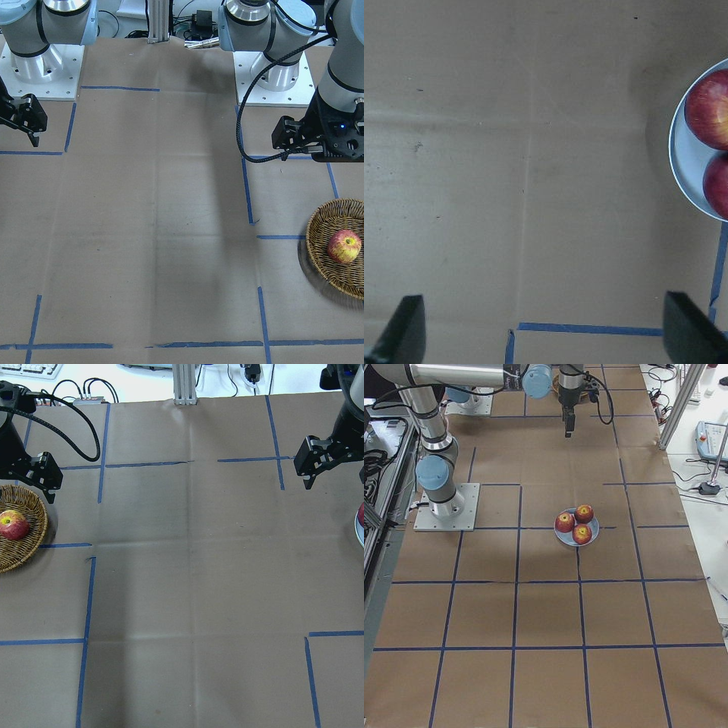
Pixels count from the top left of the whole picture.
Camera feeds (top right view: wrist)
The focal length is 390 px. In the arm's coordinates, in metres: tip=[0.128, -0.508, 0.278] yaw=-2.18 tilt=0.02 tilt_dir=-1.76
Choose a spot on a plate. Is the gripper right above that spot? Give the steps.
Plate: at (686, 169)
Spot straight below the gripper: (521, 191)
Gap right in the image ≈ 0.177 m
Gap up in the image ≈ 0.021 m
Image right, in the arm's axes = (cos(yaw), sin(yaw)) = (cos(-2.18), sin(-2.18)) = (-0.572, -0.820)
Image up, in the arm's axes = (-sin(yaw), cos(yaw)) = (0.820, -0.572)
Move = gap right × image right + gap up × image up = 0.177 × (-0.572, -0.820) + 0.021 × (0.820, -0.572) = (-0.084, -0.157) m
Goal = tip + move = (0.128, -0.508) + (-0.084, -0.157) = (0.044, -0.665) m
Distance to move = √((-0.084)² + (-0.157)²) = 0.178 m
Lined up (within 0.02 m)? 0.178 ≥ 0.02, so no
